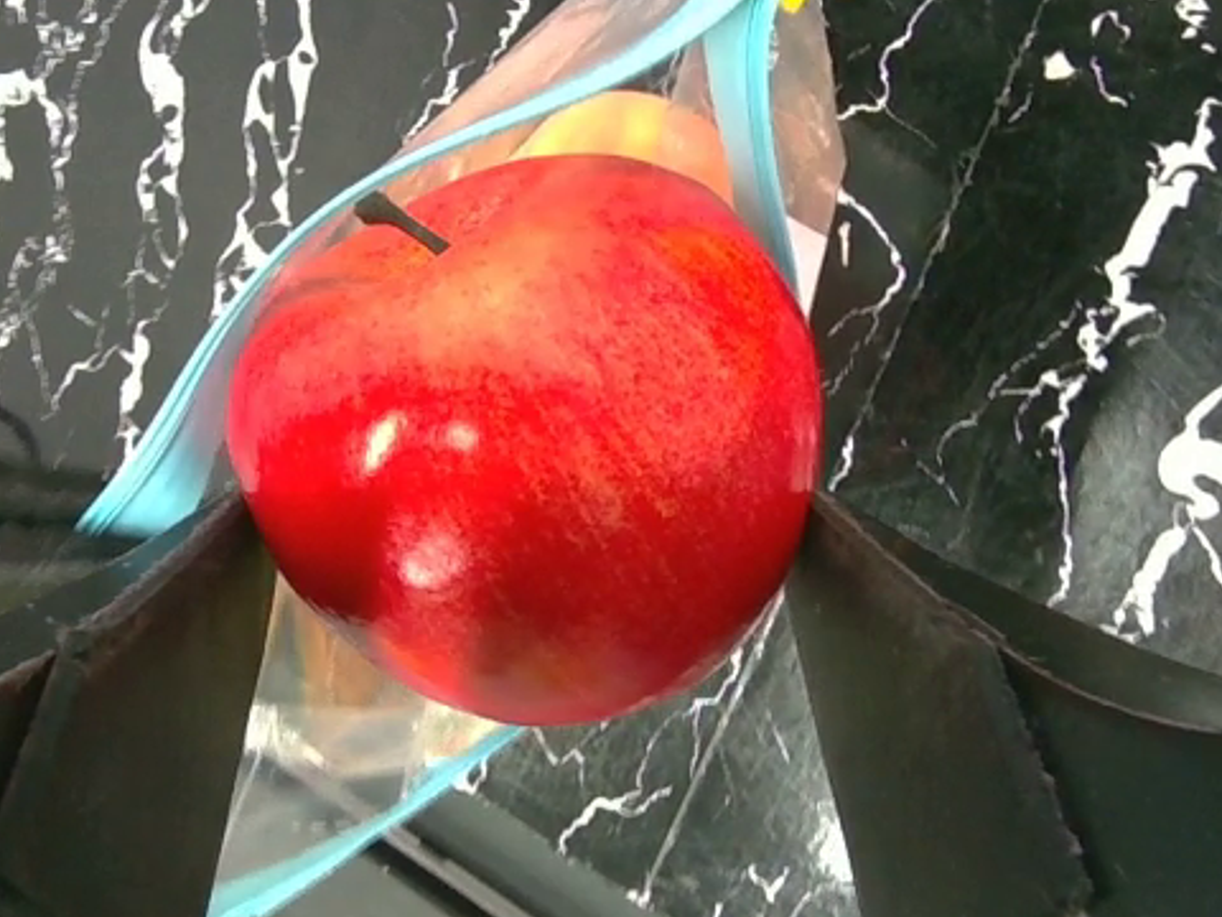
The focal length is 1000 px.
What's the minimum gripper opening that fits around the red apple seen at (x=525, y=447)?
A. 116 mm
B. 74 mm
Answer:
B. 74 mm
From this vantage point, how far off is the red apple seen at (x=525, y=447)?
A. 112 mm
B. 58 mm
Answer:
A. 112 mm
